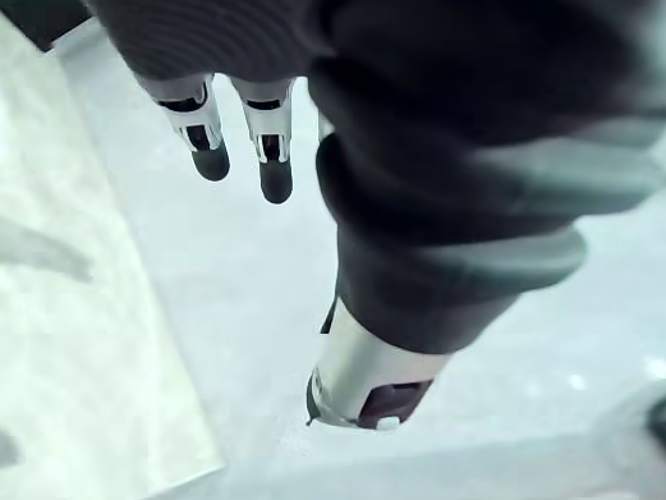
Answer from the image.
Can you tell how far the point at (381, 233) is from the camera? [centimetres] Leave out the unit.

6.7

Now find how far the point at (550, 281) is from the point at (279, 23). [centimetres] Leave out the unit.

6.4

Given the point at (432, 316) and the point at (485, 82), return the one closer to the camera.

point at (485, 82)

